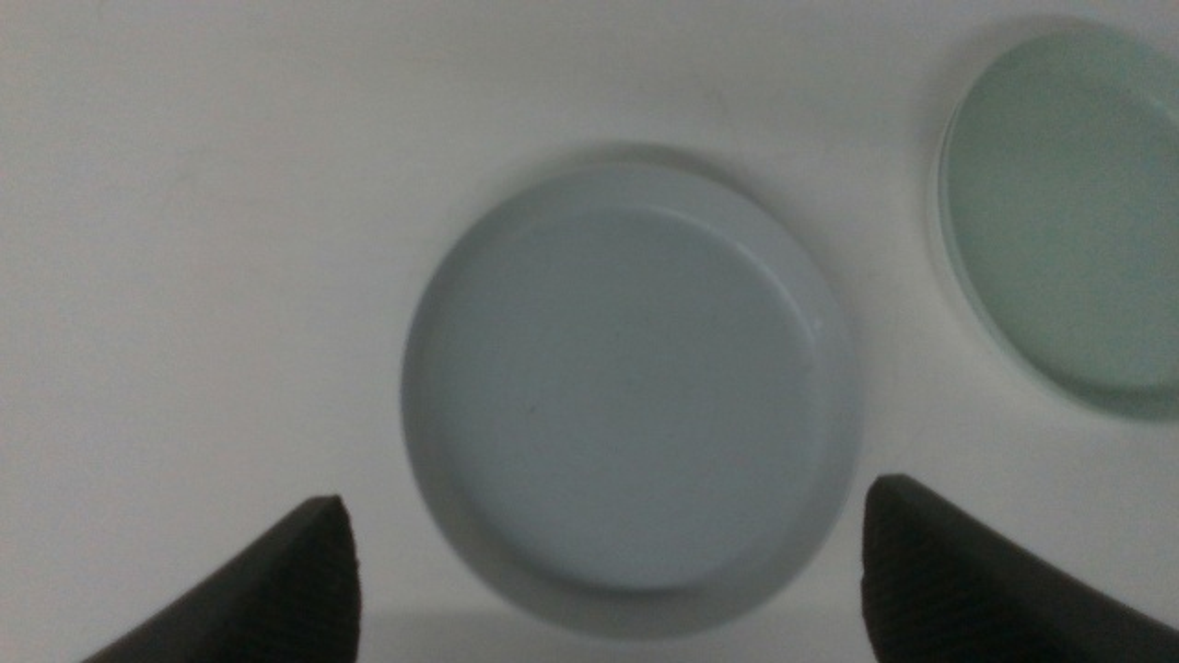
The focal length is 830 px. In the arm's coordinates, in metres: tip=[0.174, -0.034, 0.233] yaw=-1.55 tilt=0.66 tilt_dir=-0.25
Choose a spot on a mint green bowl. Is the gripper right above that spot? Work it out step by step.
Mint green bowl: at (1080, 203)
Where the gripper would land: (508, 546)
Error right in the image ≈ 0.267 m
Error up in the image ≈ 0.142 m
Image right, in the arm's axes = (cos(yaw), sin(yaw)) = (cos(-1.55), sin(-1.55)) = (0.021, -1.000)
Image up, in the arm's axes = (-sin(yaw), cos(yaw)) = (1.000, 0.021)
Move = error right * image right + error up * image up = 0.267 * (0.021, -1.000) + 0.142 * (1.000, 0.021) = (0.148, -0.264) m
Target = tip + move = (0.174, -0.034) + (0.148, -0.264) = (0.322, -0.298) m
Length of the move = sqrt(0.148^2 + (-0.264)^2) = 0.303 m
Lined up (within 0.02 m)? 0.303 >= 0.02, so no
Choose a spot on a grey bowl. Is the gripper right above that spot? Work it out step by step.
Grey bowl: at (627, 385)
Where the gripper would land: (508, 546)
Error right in the image ≈ 0.049 m
Error up in the image ≈ 0.060 m
Image right, in the arm's axes = (cos(yaw), sin(yaw)) = (cos(-1.55), sin(-1.55)) = (0.021, -1.000)
Image up, in the arm's axes = (-sin(yaw), cos(yaw)) = (1.000, 0.021)
Move = error right * image right + error up * image up = 0.049 * (0.021, -1.000) + 0.060 * (1.000, 0.021) = (0.061, -0.048) m
Target = tip + move = (0.174, -0.034) + (0.061, -0.048) = (0.235, -0.082) m
Length of the move = sqrt(0.061^2 + (-0.048)^2) = 0.078 m
Lined up (within 0.02 m)? 0.078 >= 0.02, so no
